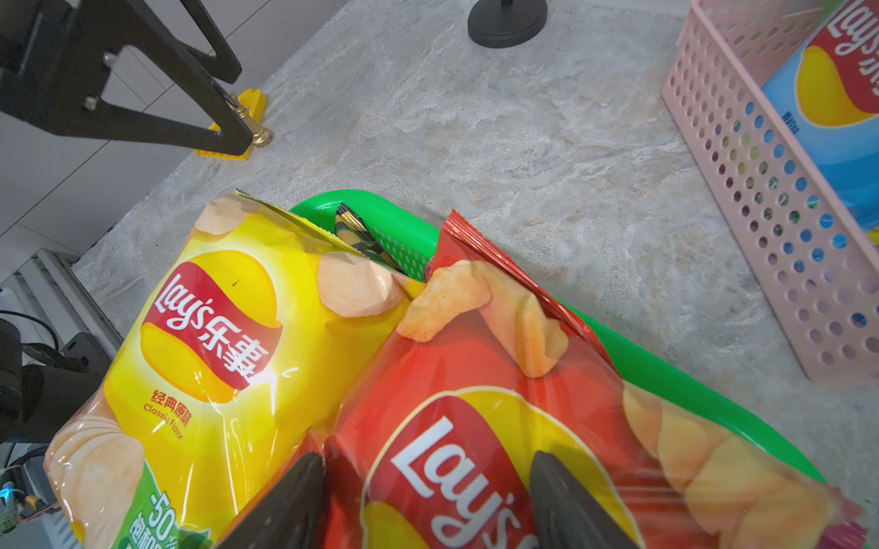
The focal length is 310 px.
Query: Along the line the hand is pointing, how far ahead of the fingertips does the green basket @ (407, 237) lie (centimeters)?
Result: About 15.7 cm.
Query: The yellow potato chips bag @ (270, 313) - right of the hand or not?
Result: No.
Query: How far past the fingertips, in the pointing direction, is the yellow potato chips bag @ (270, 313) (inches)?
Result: About 2.3 in.
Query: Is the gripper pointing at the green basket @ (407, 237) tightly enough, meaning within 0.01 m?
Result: No.
